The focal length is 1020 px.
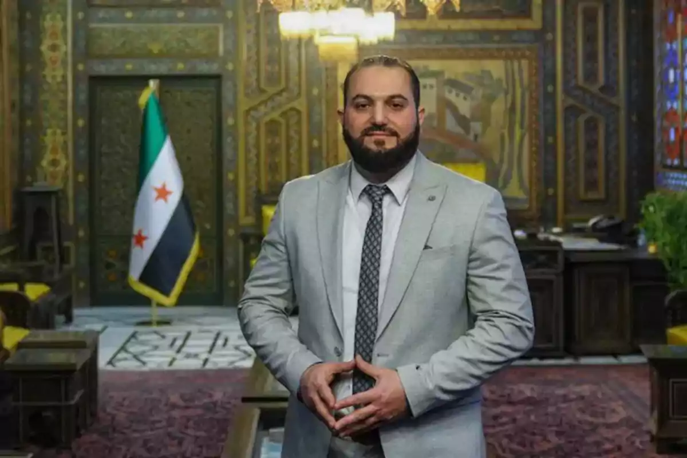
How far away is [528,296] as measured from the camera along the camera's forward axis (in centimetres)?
195

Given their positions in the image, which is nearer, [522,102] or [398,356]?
[398,356]

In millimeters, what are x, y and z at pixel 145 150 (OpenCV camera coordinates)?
(-1621, -643, 8367)

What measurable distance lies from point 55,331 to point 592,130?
5.52m

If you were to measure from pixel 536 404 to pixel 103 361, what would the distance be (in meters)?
3.05

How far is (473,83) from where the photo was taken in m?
9.23

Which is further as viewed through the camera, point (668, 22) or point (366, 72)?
point (668, 22)

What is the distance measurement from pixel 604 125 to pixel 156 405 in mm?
5232

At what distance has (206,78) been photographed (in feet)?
30.5

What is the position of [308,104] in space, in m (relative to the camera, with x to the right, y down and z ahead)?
(-0.31, -1.12, 9.24)

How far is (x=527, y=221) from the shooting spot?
9.17 metres

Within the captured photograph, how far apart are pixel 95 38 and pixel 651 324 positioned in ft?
17.7

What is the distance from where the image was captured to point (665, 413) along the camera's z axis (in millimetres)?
4883

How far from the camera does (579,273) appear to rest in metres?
7.04

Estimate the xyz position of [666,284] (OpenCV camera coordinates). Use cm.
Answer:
(222, 38, 704)

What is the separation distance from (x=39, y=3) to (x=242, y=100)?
6.55ft

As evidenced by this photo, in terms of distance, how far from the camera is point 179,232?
27.3 ft

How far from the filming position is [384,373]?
1817 mm

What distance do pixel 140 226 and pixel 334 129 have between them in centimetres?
203

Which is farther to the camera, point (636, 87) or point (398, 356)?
point (636, 87)

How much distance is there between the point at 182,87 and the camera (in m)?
9.34
